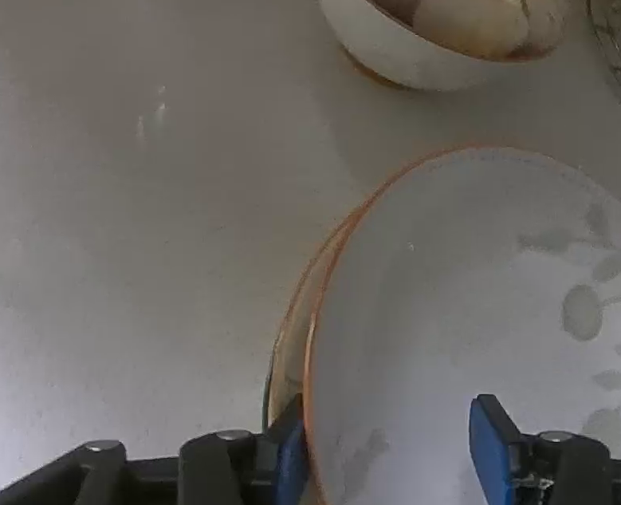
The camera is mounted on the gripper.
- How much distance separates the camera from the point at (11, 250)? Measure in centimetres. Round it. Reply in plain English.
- Along the camera's viewing axis, the point at (11, 250) is 20 cm out.
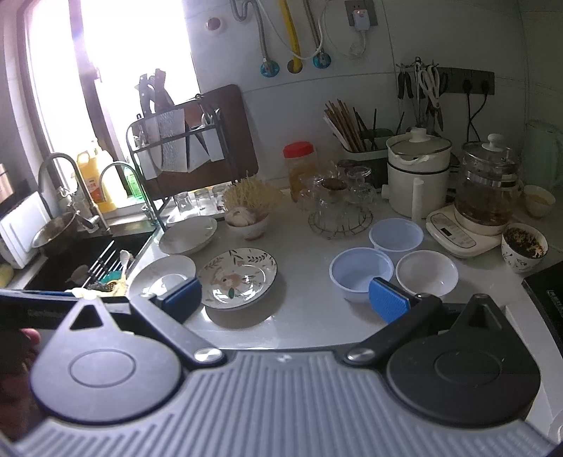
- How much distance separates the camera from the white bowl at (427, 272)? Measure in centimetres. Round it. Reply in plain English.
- Along the camera's viewing axis, the white bowl at (427, 272) is 45 cm out.
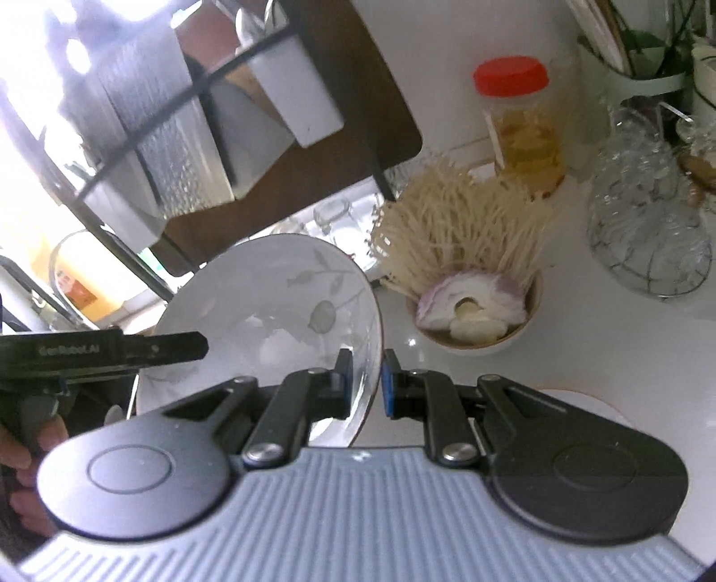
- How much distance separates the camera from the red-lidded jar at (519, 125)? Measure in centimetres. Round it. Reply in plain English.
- Along the camera's viewing axis, the red-lidded jar at (519, 125) is 33 cm out.
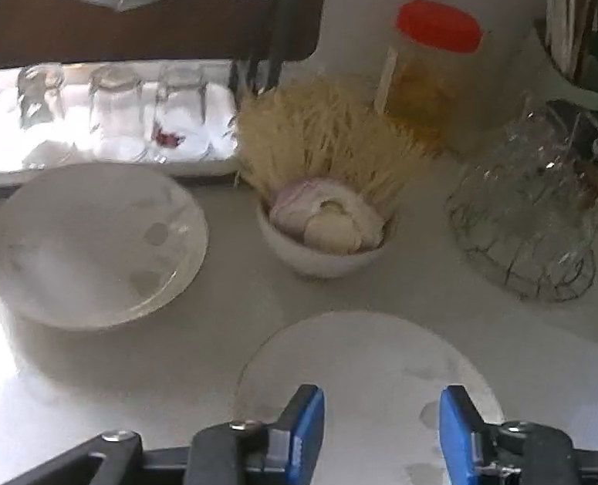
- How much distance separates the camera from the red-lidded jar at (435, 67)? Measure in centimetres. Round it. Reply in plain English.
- Along the camera's viewing axis, the red-lidded jar at (435, 67) is 58 cm out.
